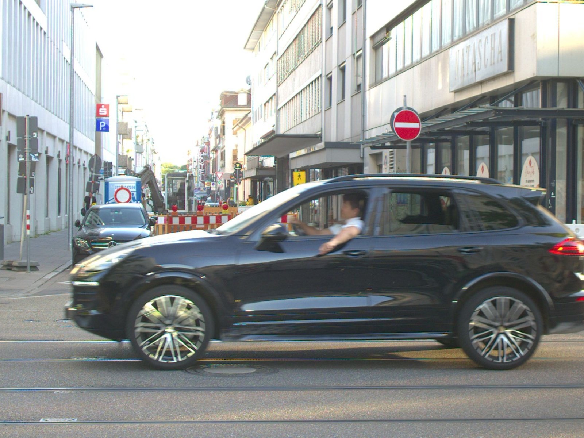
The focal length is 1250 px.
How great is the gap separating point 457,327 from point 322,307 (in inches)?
46.9

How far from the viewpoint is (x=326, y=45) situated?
57695mm

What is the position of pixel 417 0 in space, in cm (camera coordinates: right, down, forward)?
(349, -605, 3494)

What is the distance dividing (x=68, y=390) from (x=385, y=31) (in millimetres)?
31987

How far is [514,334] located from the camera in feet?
36.3

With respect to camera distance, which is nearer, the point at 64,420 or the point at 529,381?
the point at 64,420

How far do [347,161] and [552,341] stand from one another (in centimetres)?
3326

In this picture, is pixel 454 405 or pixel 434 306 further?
pixel 434 306

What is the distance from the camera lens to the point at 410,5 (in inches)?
1421

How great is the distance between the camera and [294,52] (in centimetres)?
7498

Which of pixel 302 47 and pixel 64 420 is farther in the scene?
pixel 302 47

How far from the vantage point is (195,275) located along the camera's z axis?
1071cm

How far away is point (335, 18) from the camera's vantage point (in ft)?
178

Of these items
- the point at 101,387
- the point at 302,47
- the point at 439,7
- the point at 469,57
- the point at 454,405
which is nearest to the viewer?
the point at 454,405

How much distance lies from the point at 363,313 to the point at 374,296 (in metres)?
0.18

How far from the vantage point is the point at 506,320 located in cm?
1094

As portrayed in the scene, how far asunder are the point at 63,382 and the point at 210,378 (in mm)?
1222

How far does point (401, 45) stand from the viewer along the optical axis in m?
38.7

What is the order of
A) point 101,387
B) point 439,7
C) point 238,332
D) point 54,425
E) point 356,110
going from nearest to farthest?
point 54,425, point 101,387, point 238,332, point 439,7, point 356,110

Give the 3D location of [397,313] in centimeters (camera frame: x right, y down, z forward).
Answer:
(91, 81, 1084)

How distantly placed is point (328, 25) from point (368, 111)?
1399 cm

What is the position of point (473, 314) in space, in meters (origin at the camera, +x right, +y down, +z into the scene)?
(1.59, 0.83, 10.96)

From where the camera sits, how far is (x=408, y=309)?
10889mm
